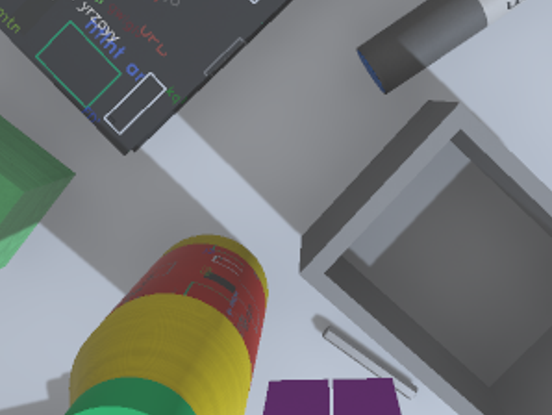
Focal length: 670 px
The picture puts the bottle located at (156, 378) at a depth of 0.142 metres.
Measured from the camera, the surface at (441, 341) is 0.243 metres away.
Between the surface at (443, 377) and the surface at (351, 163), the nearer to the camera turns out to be the surface at (443, 377).
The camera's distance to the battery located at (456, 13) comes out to 0.209 metres.
